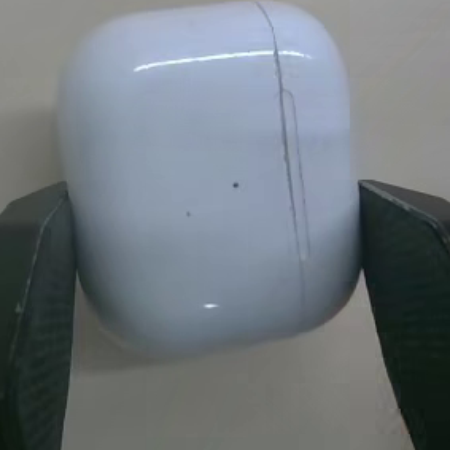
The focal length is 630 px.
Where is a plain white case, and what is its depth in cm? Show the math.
Pixel: (204, 172)
Edges: (193, 7), (227, 347)
Size in the image = √((227 - 193)² + (347 - 7)²) = 342 px
Actual size ≈ 5.1 cm
Distance = focal length · actual size / size in the image = 630 · 5.1 / 342 = 9.4 cm
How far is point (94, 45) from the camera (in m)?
0.093
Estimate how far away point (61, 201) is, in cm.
8.9
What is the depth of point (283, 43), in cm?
9.2
